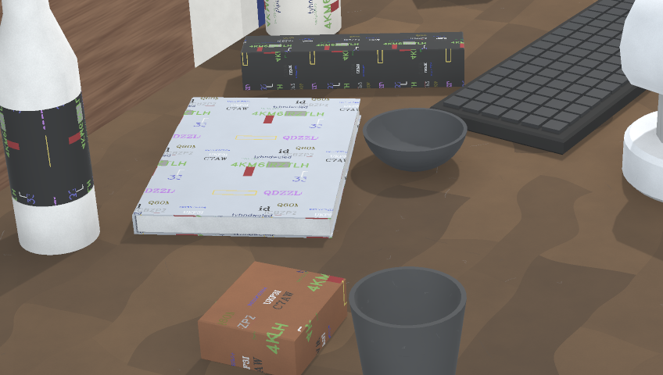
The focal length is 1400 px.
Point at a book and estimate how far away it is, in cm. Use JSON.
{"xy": [252, 169], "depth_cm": 109.9}
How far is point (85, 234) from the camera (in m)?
1.030
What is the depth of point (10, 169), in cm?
100.6
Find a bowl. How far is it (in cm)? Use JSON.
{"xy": [414, 137], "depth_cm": 115.8}
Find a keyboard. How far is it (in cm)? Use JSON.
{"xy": [553, 83], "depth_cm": 122.4}
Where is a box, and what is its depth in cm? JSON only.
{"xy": [353, 61], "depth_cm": 126.3}
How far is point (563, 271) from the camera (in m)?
0.973
